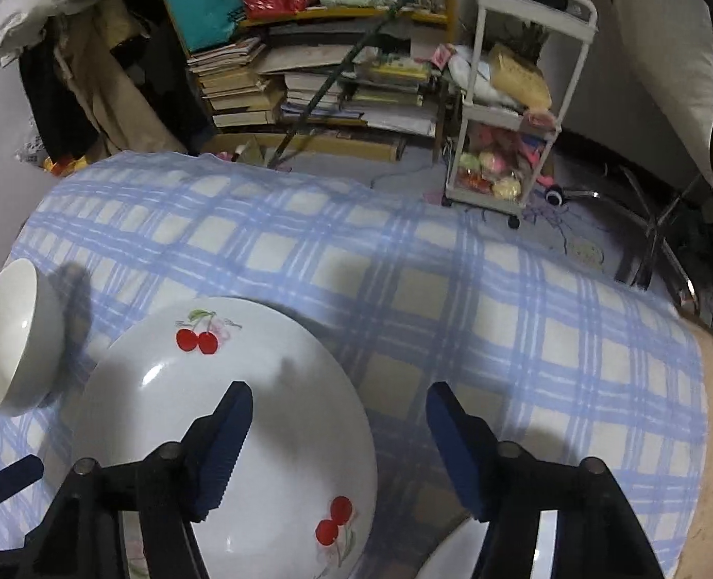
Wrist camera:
Give the depth of the white trolley at pixel x=511, y=118 relative to the camera.
(a) 207.5 cm
(b) 47.6 cm
(c) 99.4 cm
(d) 22.8 cm
Answer: b
depth from camera for the spot at pixel x=522, y=490
(a) 5.7 cm
(b) 1.4 cm
(c) 0.7 cm
(d) 2.8 cm
Answer: a
From the camera's point of view, which is nearer: the spot at pixel x=331, y=108 or the spot at pixel x=572, y=319?
(a) the spot at pixel x=331, y=108
(b) the spot at pixel x=572, y=319
Answer: b
Tell me the distance between the camera and the spot at pixel x=279, y=238.
(a) 10.2 cm
(b) 4.9 cm
(c) 2.3 cm
(d) 21.1 cm
Answer: d
